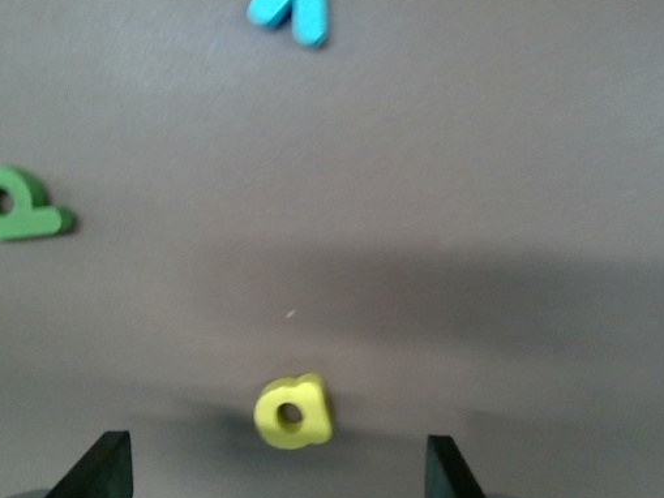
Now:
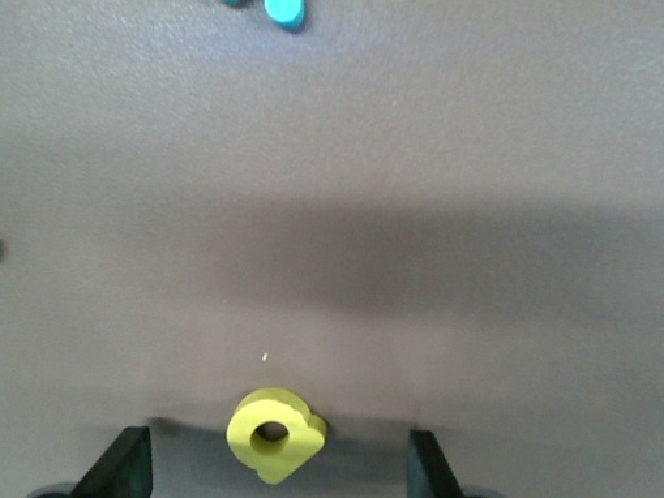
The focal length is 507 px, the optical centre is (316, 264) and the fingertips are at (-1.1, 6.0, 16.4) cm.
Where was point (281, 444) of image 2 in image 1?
[298, 427]
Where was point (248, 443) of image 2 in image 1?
[270, 423]
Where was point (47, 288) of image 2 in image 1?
[113, 257]
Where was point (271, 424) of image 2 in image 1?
[290, 407]
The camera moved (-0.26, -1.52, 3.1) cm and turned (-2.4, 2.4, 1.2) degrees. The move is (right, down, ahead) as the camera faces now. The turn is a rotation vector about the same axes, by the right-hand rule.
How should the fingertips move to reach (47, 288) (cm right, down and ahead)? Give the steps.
In image 1: (113, 257)
Lens distortion: small
Corrected for the turn = (113, 257) rotated by (2.4, -2.4, -1.2) degrees = (87, 240)
Disparity in y = 240 − 288 = -48 px
Pixels from centre = 240 − 264 = -24 px
Depth = (focal length × move down − pixels from centre × move ahead) ÷ disparity = (507 × (-1.52) − (-24) × 3.1) ÷ (-48) = (-770.64 − (-74.4)) ÷ (-48) = -696.24 ÷ (-48) = 14.5 cm
Right of the camera = (x − centre x) × depth ÷ focal length = (47 − 316) × 14.5 ÷ 507 = -7.7 cm
Down from the camera = (y − centre y) × depth ÷ focal length = (288 − 264) × 14.5 ÷ 507 = 0.7 cm
From the fingertips = (right, down, depth) − fingertips = (-7.7, 0.7, 14.5) − (-1.1, 6.0, 16.4) = (-6.6, -5.3, -1.9) cm
Would closing now pinch that exact spot? no
